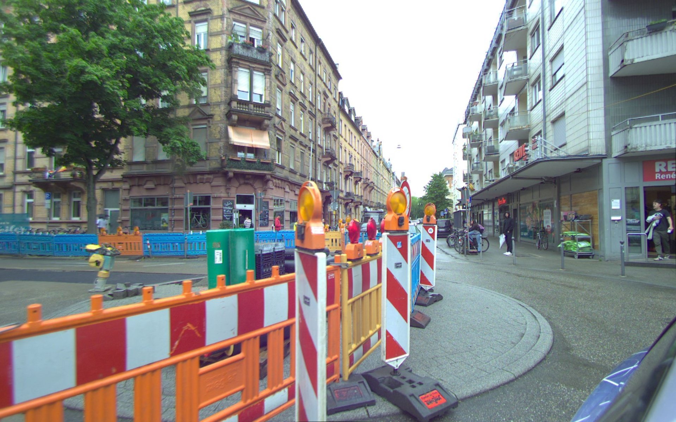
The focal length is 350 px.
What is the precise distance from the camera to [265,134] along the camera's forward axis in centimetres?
2289

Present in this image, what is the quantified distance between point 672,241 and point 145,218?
27.3 metres

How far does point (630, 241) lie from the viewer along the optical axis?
10966 mm

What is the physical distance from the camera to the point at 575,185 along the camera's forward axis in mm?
14626

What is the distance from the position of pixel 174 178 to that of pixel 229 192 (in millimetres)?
4080

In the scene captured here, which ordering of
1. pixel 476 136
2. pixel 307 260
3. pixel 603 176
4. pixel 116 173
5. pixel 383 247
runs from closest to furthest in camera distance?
pixel 307 260
pixel 383 247
pixel 603 176
pixel 116 173
pixel 476 136

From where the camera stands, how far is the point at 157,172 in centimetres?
2307

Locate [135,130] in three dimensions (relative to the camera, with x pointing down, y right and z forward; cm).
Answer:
(-333, -893, 1572)

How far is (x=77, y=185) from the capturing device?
24.5 m

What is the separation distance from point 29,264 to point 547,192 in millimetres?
23147

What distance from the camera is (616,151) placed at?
39.4 feet

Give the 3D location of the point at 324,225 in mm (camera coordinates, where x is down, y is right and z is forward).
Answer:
(1936, -921, 37037)

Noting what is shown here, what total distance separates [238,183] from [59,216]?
1434cm

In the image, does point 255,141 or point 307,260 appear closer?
point 307,260

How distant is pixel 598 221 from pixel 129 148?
2666cm

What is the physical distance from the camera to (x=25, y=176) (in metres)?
26.6

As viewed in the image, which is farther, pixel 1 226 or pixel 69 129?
pixel 1 226

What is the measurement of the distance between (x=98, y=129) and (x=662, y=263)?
23469mm

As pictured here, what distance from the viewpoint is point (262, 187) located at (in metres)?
23.1

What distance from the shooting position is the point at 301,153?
30488 mm

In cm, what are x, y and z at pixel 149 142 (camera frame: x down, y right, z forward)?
(-420, -1245, 2361)

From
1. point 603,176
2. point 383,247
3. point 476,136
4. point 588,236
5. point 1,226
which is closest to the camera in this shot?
point 383,247

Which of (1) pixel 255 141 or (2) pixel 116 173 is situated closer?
(1) pixel 255 141
